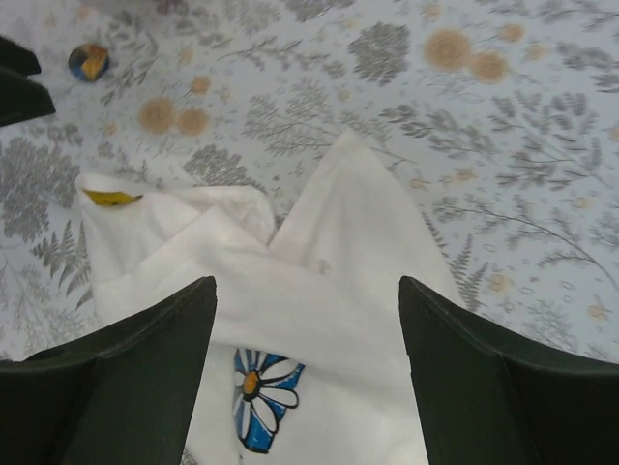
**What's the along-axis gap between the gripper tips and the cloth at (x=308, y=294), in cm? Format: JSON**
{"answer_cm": 6.6}

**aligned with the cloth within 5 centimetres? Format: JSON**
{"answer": false}

